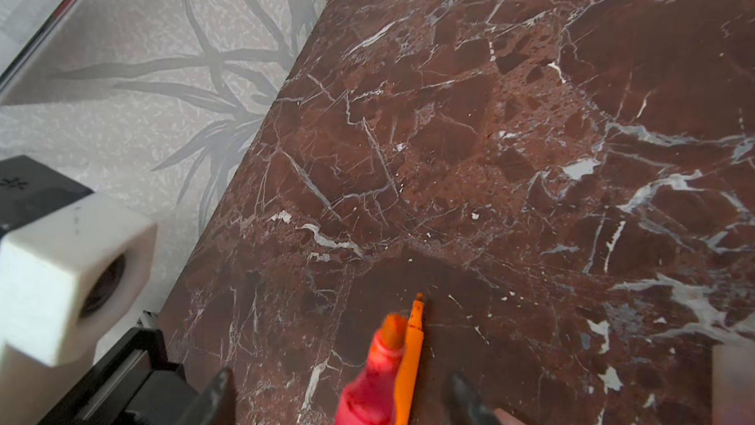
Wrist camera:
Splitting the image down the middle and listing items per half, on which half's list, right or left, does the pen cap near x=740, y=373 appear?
right
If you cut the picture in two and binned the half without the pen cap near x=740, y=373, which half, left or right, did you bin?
left
